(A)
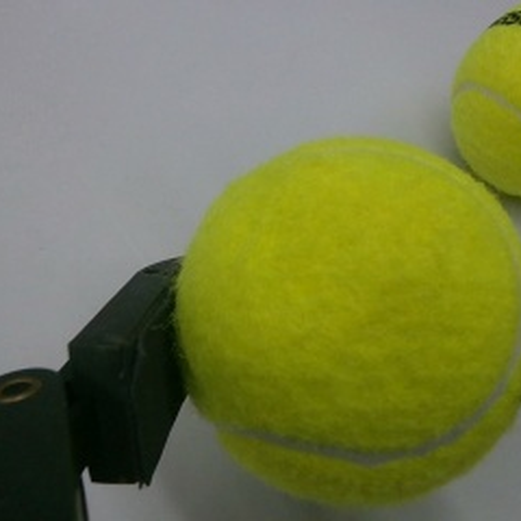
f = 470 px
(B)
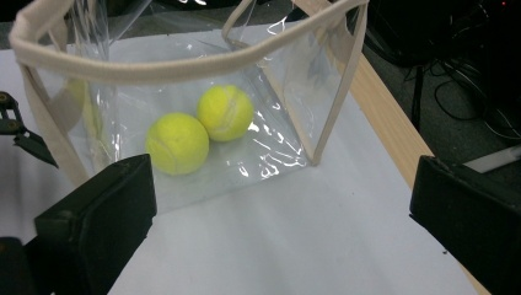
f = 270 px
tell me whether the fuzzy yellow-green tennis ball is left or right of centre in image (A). right
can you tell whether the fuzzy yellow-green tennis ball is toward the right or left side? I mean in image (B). left
